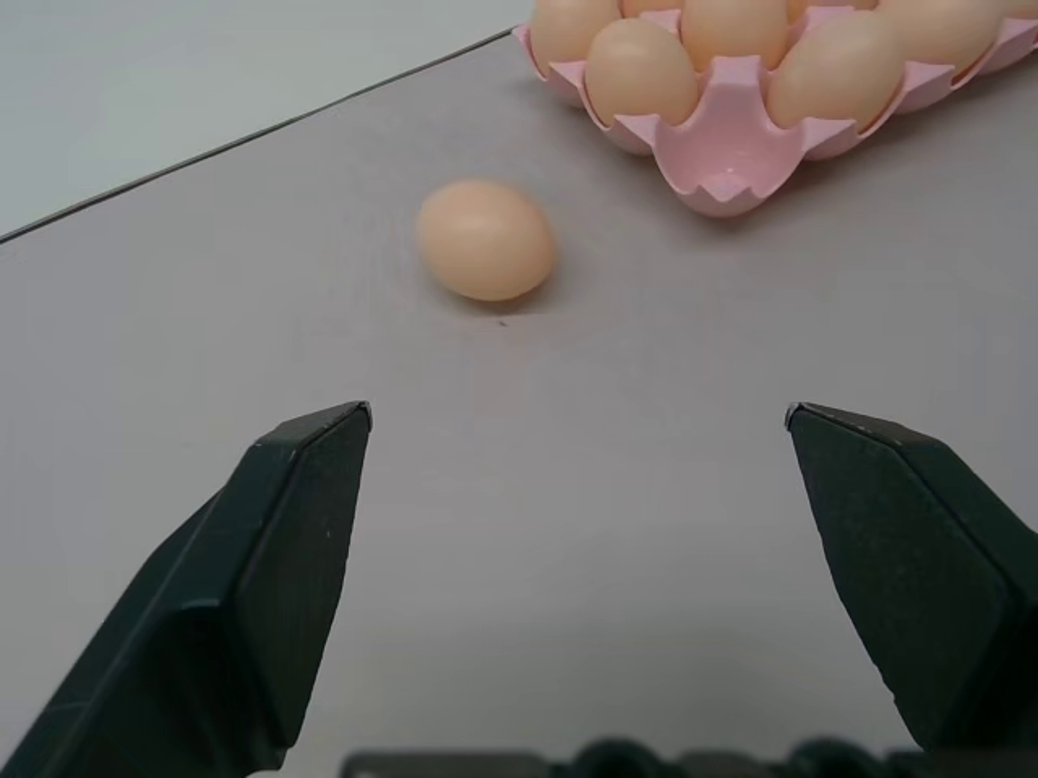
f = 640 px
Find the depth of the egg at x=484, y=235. Approximately 19.8 centimetres.
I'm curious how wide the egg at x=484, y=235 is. It measures about 4.3 centimetres.
